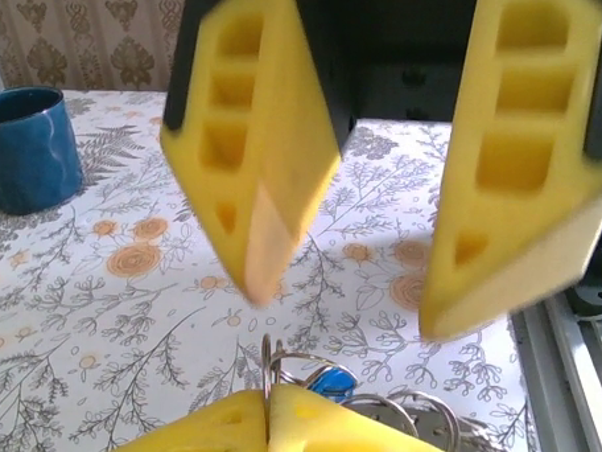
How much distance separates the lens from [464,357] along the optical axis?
0.957 feet

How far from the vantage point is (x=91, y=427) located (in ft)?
0.83

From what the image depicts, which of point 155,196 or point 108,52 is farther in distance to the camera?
point 108,52

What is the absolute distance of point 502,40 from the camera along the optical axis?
90mm

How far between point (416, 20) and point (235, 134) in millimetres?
57

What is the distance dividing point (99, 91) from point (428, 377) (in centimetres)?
58.4

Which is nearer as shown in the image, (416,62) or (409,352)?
(416,62)

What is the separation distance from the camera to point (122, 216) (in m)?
0.42

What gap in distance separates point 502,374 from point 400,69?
0.20 meters

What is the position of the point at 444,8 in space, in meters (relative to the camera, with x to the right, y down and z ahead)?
(0.033, -0.051, 0.123)

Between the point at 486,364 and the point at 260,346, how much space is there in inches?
4.93

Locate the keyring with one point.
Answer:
[267, 364]

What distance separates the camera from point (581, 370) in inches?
11.19

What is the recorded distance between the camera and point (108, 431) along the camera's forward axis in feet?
0.83

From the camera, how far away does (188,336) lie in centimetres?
30.7

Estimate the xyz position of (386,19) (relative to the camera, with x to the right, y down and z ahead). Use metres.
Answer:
(0.021, -0.051, 0.129)

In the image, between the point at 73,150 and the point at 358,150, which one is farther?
the point at 358,150

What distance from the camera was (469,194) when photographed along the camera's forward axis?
0.277 ft
